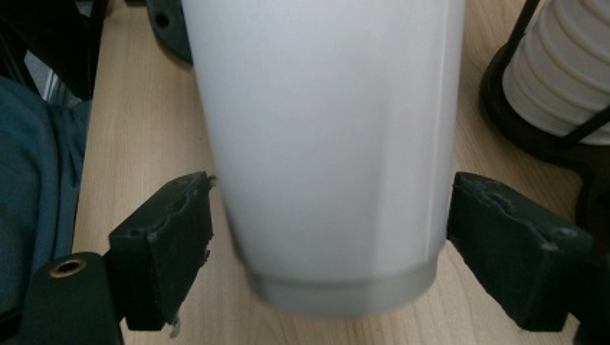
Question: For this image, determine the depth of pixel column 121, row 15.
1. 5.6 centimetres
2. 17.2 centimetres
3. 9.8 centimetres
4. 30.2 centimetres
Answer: 4.

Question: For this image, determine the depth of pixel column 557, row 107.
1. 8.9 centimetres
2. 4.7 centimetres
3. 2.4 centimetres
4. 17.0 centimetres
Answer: 4.

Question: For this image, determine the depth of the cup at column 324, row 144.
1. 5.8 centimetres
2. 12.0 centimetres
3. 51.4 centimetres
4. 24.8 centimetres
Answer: 1.

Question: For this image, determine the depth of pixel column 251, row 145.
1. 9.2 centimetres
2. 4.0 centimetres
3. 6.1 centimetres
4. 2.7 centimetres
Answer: 3.

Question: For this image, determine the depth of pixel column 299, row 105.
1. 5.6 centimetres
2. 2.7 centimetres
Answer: 1.

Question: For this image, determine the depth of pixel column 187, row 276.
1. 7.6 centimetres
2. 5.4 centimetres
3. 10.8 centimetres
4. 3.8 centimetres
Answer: 1.

